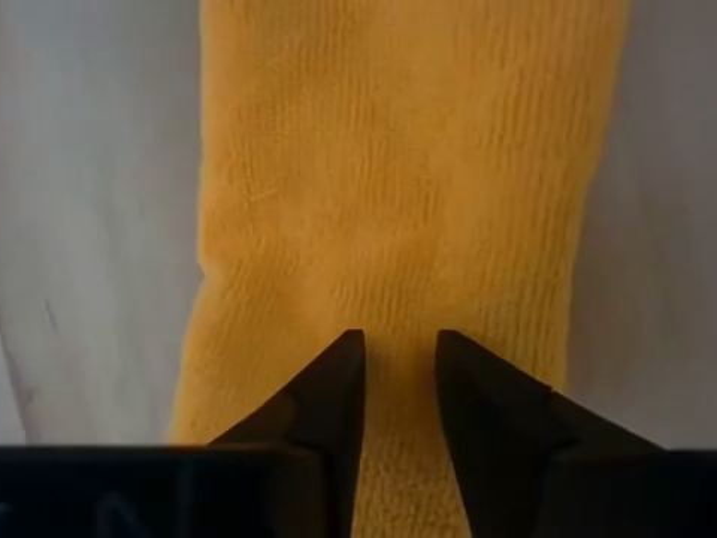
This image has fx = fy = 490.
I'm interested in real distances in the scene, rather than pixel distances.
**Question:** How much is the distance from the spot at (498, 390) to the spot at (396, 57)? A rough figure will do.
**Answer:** ~8 cm

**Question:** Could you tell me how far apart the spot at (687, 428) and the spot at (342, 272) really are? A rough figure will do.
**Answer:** ~9 cm

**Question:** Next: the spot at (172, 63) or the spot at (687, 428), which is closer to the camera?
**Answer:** The spot at (687, 428)

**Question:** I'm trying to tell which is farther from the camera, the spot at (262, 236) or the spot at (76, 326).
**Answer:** The spot at (76, 326)

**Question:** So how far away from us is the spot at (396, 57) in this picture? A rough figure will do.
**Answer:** ~12 cm

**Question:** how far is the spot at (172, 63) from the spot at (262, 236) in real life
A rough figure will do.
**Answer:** ~7 cm

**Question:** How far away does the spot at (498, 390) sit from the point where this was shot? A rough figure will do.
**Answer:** ~7 cm

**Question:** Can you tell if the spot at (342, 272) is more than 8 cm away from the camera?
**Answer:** Yes

